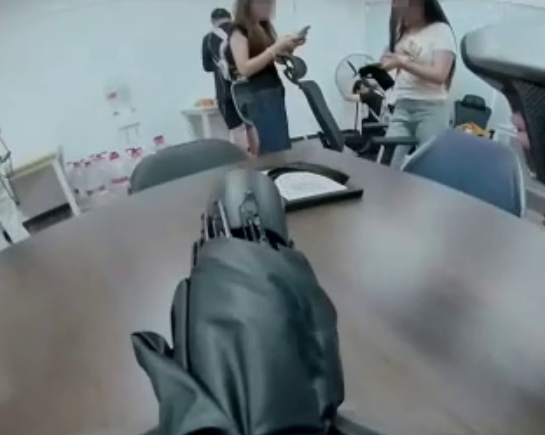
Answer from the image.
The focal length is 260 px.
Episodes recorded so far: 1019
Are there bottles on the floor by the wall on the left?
Yes, there are.
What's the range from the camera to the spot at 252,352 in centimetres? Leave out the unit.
7.8
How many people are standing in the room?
Three people
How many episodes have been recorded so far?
1019 episodes
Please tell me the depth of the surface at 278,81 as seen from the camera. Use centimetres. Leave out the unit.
151.8
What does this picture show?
A black gripper reaches over a dark brown table in a white-walled room, with chairs around the table and people standing in the background.
